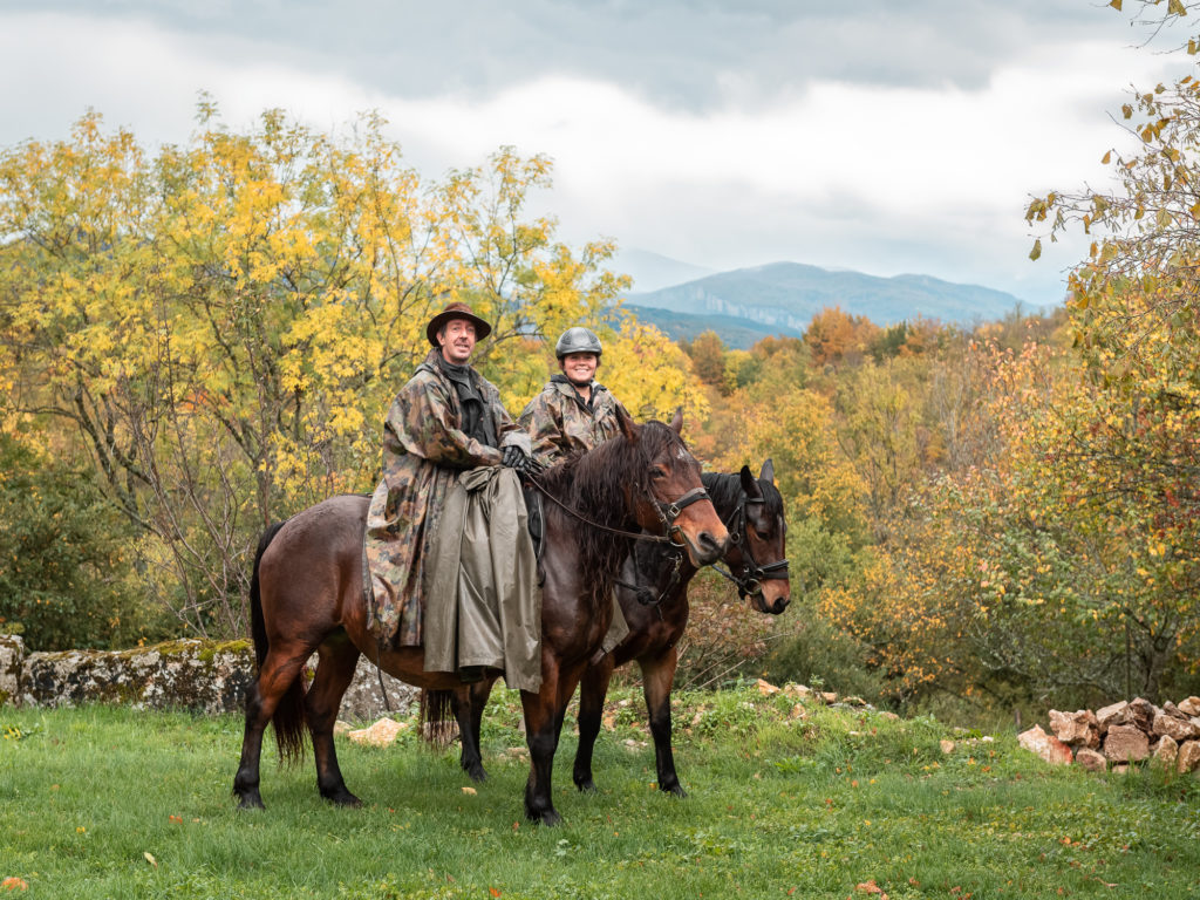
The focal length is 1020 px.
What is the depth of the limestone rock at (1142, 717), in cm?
885.2
